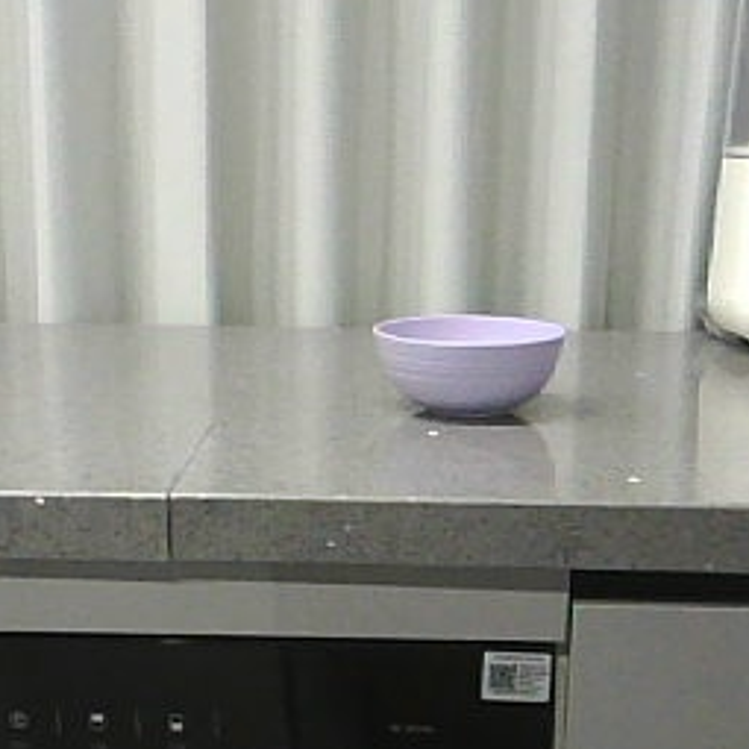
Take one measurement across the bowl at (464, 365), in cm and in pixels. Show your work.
True span ~ 11.6 cm
Edges: (383, 365), (553, 365)
Span in pixels = 553 - 383 = 170 px
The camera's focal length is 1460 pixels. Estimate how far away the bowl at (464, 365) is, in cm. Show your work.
Depth = focal length * true span / span in pixels = 1460 * 11.6 / 170 = 99.6 cm
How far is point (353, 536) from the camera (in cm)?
81.5
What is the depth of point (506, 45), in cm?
136.9
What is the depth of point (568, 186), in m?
1.390
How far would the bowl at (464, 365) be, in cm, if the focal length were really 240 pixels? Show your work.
Depth = focal length * true span / span in pixels = 240 * 11.6 / 170 = 16.4 cm
